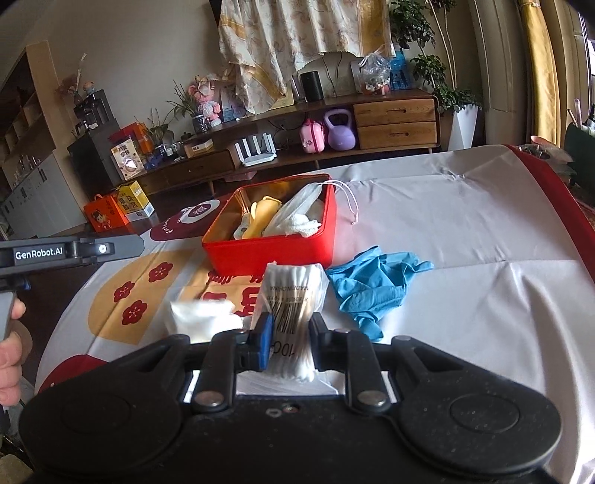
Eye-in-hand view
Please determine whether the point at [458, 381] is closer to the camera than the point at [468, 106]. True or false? true
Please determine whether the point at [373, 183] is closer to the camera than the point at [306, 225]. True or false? false
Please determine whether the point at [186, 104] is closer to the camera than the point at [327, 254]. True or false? false
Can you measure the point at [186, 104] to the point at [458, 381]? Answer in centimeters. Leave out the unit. 222.1
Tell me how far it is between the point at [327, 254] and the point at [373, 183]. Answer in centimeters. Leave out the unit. 24.1
